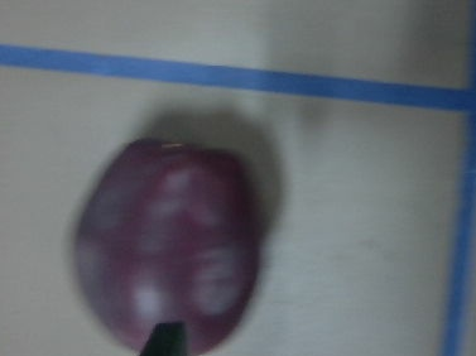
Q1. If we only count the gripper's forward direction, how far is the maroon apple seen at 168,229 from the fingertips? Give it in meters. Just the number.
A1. 0.075

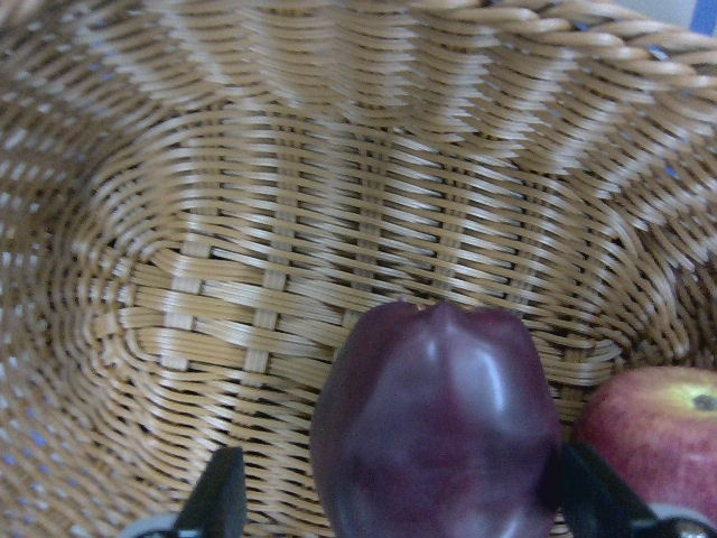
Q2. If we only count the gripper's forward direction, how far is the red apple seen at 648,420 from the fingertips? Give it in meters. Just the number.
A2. 0.011

